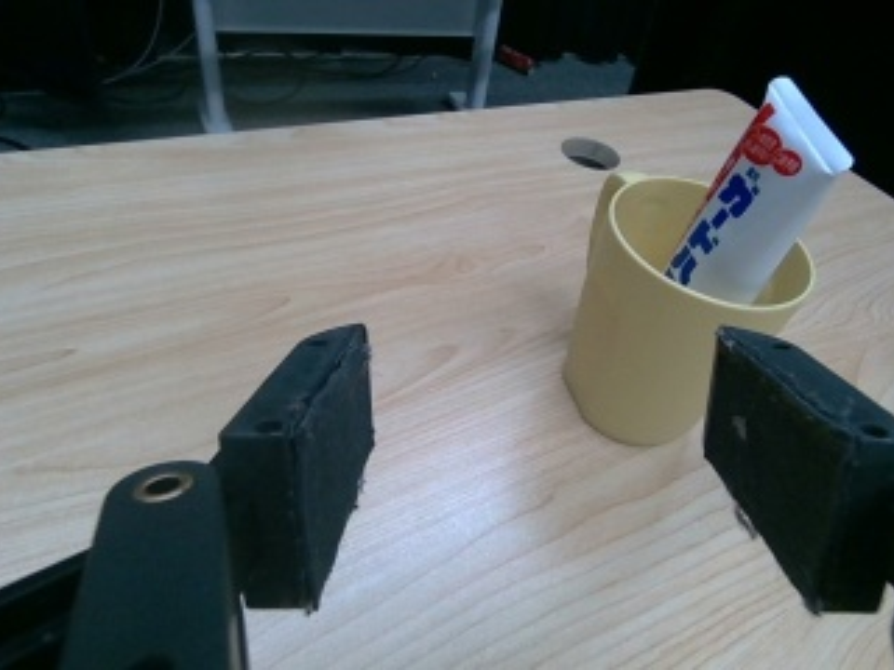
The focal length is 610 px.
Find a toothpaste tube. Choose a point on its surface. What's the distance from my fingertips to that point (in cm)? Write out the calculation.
Where the fingertips would meet: pixel (535, 375), depth ~ 11.4 cm
Toothpaste tube: pixel (761, 194), depth ~ 20.6 cm
Forward = object depth - fingertip depth = 20.6 - 11.4 = 9.2 cm
Right of the fingertips ~ 8.5 cm
Down from the fingertips ~ -5.6 cm
Distance = sqrt(forward**2 + right**2 + down**2) = sqrt(9.2**2 + 8.5**2 + (-5.6)**2) = 13.7 cm
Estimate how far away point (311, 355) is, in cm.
9.0
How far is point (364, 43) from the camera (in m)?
1.926
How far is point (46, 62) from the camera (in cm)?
123.7
